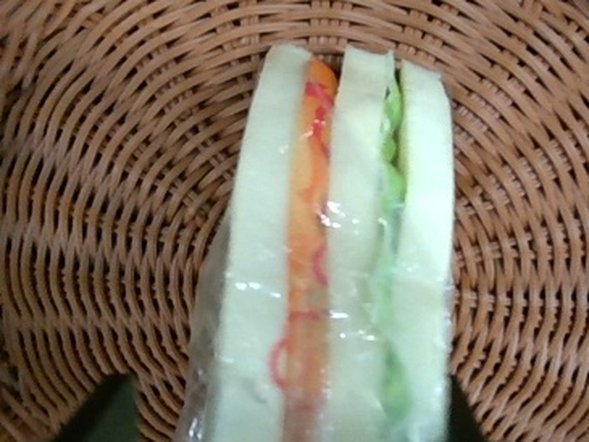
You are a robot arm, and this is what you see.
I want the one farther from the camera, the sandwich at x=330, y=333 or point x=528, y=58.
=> Point x=528, y=58.
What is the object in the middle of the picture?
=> It is a sandwich with pale bread and colourful fillings.
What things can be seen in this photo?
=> A sandwich in clear plastic, a brown woven basket and dark gripper tips at the bottom edge.
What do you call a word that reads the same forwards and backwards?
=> A palindrome
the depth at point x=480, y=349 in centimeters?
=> 19.4 cm.
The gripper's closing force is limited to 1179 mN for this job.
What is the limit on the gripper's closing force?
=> The closing force is limited to 1179 mN.
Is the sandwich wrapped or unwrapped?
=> It is wrapped in clear plastic.
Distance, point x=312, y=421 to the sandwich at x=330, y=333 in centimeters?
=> 1.7 cm.
